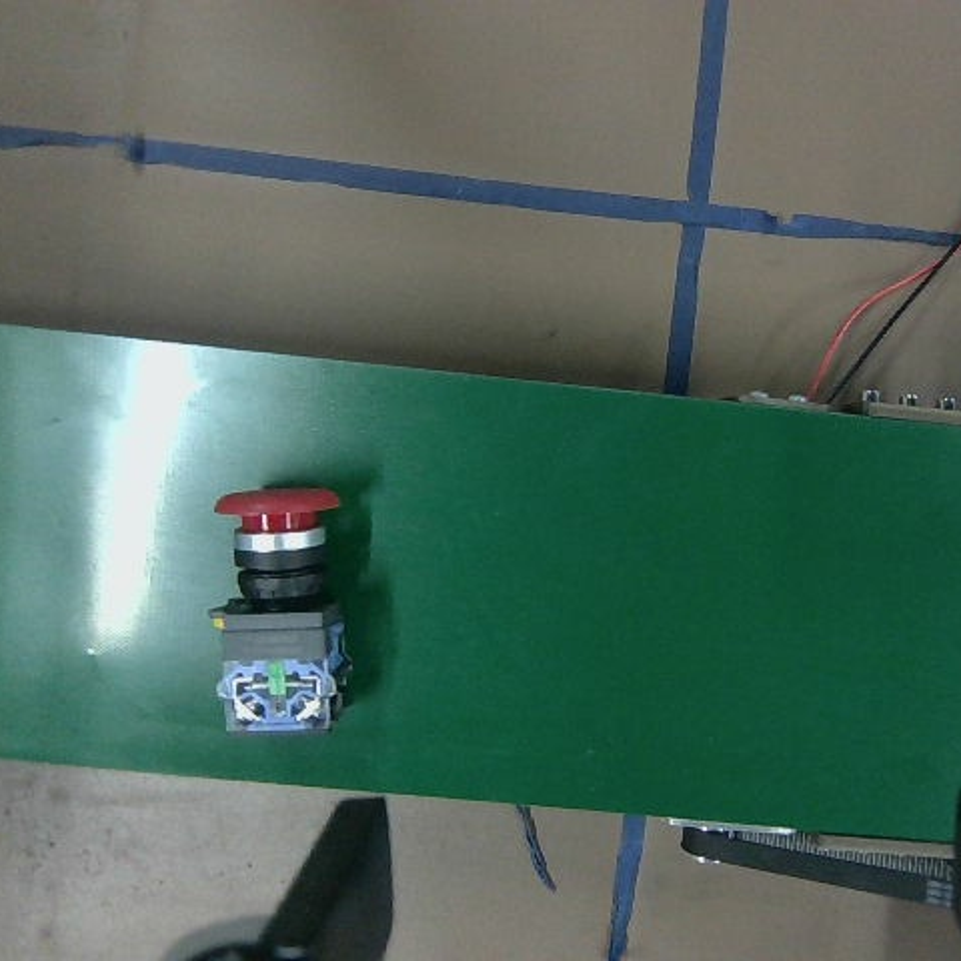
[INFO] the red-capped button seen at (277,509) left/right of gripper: Left.
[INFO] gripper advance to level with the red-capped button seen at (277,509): 6 in.
